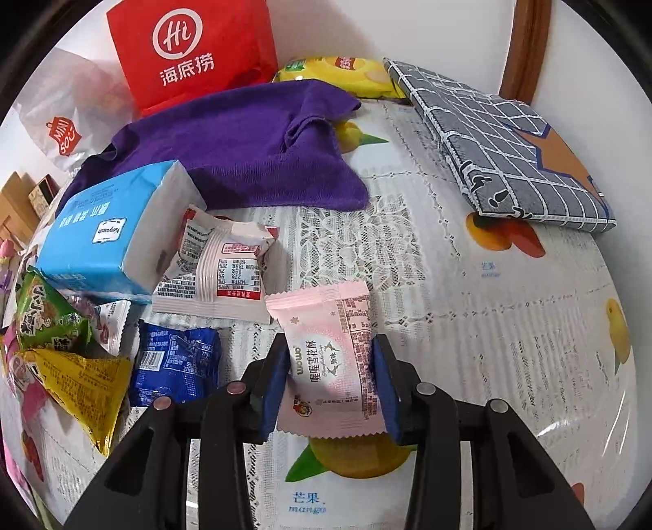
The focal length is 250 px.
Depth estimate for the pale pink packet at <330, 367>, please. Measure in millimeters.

It's roughly 108 mm from the lens.

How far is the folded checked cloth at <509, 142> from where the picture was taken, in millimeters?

Close to 206 mm.

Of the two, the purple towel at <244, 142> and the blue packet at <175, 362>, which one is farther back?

I'd go with the purple towel.

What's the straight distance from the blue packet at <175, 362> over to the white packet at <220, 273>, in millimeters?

About 53 mm apart.

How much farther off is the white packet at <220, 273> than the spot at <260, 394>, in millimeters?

50 mm farther.

